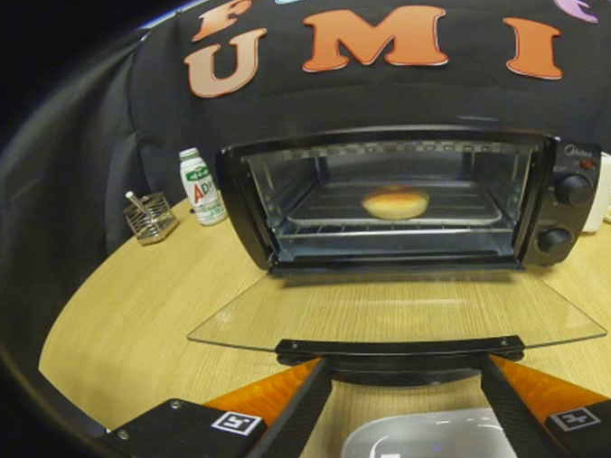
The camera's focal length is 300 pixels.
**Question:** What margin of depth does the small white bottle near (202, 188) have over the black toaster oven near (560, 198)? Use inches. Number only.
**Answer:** 14.3

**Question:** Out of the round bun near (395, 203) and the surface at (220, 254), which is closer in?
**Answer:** round bun near (395, 203)

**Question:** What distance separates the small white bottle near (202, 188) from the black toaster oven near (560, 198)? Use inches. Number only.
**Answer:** 22.5

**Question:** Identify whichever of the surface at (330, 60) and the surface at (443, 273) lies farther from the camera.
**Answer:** surface at (330, 60)

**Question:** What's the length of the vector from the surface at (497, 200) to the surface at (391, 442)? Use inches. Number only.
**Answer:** 12.7

